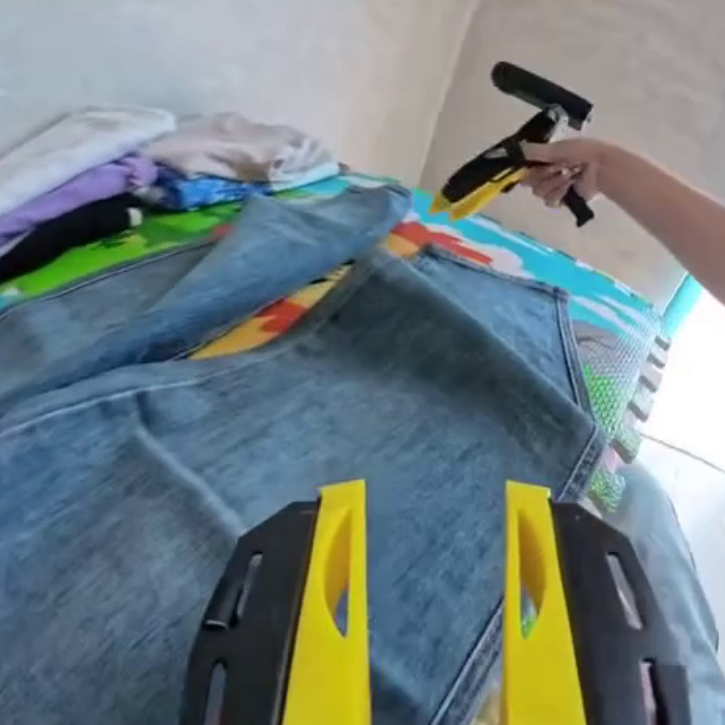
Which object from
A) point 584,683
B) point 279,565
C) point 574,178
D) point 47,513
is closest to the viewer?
point 584,683

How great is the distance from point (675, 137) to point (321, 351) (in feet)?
5.485

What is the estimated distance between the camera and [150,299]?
0.493 metres

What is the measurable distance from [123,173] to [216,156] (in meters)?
0.177

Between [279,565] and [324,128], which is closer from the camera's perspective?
[279,565]

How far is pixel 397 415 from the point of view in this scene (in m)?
0.383

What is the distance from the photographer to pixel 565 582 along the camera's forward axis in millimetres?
74

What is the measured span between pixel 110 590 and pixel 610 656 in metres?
0.281

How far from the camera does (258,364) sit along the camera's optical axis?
411 millimetres

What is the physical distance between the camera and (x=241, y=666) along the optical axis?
0.215 feet

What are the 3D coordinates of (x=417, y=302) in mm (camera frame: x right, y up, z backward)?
(55, 62, -459)

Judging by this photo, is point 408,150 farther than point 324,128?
Yes

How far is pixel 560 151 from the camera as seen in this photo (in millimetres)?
446

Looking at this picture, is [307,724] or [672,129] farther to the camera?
[672,129]

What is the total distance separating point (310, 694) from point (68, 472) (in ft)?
0.960

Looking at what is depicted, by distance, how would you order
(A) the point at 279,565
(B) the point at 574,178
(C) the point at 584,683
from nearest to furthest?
(C) the point at 584,683
(A) the point at 279,565
(B) the point at 574,178

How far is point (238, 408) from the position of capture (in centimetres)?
36.3

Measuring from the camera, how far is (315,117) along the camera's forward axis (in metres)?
1.280

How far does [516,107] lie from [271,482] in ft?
5.877

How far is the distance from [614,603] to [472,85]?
6.499ft

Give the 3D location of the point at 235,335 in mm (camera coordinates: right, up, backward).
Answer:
(-131, 31, -461)

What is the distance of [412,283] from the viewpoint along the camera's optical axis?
0.466 m

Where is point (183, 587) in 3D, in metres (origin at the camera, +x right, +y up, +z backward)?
(-0.116, -0.130, -0.242)
